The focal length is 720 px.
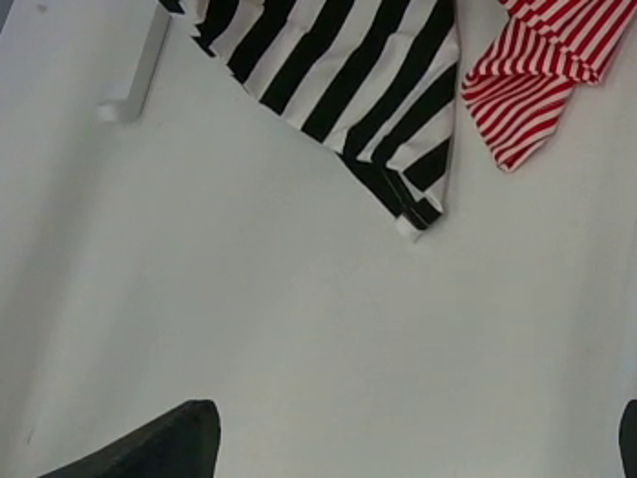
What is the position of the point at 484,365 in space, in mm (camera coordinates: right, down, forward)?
(105, 80, 439)

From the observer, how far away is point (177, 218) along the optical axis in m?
0.641

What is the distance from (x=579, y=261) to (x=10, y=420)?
512 millimetres

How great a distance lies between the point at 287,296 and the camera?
0.545 meters

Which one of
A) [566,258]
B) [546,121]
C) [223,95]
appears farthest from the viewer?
[223,95]

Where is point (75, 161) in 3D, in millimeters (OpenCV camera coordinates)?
(-233, -73, 749)

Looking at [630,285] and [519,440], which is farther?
[519,440]

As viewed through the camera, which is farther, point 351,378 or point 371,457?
point 351,378

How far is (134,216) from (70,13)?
0.310m

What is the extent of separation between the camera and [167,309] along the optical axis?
23.88 inches

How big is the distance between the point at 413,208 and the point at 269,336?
14.5 cm

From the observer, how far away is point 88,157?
0.740 m

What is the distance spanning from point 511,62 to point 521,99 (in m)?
0.025

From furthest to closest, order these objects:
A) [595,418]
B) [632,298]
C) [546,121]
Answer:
[546,121] → [595,418] → [632,298]

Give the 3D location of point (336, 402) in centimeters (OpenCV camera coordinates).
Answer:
(1.3, 11.2, 48.7)

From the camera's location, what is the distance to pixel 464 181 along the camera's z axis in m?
0.499

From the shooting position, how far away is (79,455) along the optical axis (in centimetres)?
59.8

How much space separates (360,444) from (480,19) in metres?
0.327

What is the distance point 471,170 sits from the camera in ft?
1.639

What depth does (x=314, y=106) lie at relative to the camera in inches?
21.41

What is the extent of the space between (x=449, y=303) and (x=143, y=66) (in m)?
0.411

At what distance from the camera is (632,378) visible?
0.289 meters

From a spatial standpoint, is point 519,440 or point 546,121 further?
point 546,121
